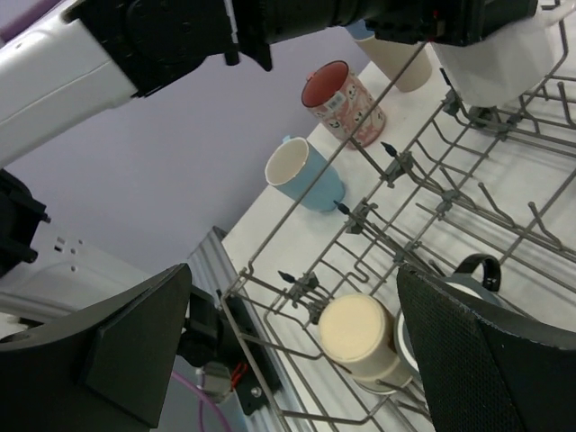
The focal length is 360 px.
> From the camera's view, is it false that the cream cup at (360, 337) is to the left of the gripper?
Yes.
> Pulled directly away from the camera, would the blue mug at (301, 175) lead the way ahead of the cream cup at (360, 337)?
Yes.
